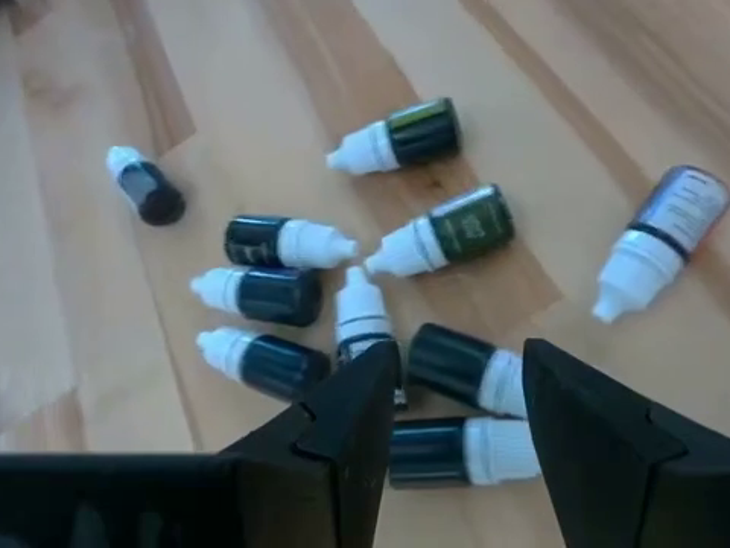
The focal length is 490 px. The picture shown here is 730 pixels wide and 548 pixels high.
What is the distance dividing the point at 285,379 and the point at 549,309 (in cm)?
8.4

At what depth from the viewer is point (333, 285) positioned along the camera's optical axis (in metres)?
0.18

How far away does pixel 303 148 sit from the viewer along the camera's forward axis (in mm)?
204

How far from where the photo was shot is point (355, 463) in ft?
0.23

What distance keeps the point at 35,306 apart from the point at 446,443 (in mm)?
200

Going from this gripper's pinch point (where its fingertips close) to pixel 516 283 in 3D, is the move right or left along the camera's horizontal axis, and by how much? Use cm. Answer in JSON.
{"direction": "right", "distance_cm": 2.6}

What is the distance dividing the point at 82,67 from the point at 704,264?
312 millimetres

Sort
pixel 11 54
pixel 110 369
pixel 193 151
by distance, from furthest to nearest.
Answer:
pixel 11 54
pixel 193 151
pixel 110 369

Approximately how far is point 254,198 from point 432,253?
88 millimetres

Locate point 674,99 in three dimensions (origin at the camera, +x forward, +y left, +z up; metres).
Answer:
(0.150, -0.101, 0.057)

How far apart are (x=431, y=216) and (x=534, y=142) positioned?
49mm

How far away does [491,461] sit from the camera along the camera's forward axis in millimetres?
124

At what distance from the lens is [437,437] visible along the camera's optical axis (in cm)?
13.0

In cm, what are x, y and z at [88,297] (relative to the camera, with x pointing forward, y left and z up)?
(22.3, 11.7, -1.0)

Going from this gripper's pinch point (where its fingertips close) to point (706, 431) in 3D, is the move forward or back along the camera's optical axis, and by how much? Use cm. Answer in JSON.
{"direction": "back", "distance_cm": 4.8}

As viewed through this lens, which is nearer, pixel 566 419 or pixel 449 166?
pixel 566 419

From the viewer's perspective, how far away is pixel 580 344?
13.8 centimetres

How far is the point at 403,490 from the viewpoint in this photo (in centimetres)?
14.5

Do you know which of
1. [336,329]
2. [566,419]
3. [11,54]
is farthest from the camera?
[11,54]

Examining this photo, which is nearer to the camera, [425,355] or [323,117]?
[425,355]

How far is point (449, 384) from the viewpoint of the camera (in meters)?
0.14

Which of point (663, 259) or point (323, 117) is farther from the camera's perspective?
point (323, 117)

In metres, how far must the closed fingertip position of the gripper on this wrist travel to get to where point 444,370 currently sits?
0.03

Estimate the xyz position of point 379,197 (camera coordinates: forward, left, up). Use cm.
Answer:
(18.2, -0.6, 2.8)

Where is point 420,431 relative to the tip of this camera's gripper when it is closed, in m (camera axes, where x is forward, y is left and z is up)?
(0.025, 0.006, -0.023)

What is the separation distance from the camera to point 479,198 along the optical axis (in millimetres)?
146

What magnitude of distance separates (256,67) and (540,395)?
7.92 inches
